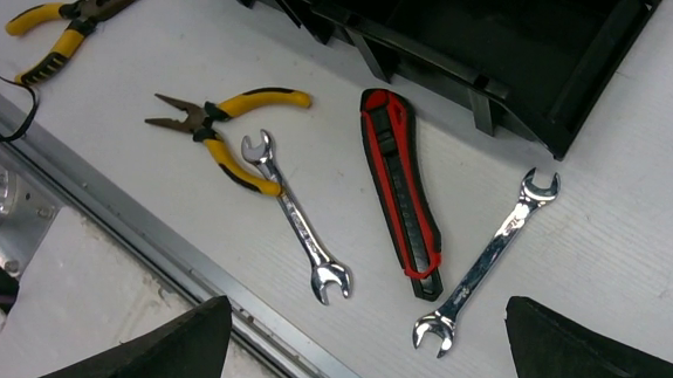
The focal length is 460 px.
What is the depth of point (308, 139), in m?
0.36
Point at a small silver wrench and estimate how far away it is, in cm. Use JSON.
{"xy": [440, 322], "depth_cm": 31.4}
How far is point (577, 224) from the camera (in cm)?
29.8
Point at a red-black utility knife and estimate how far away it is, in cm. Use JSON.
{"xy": [387, 117], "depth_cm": 32.7}
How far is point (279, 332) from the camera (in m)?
0.35
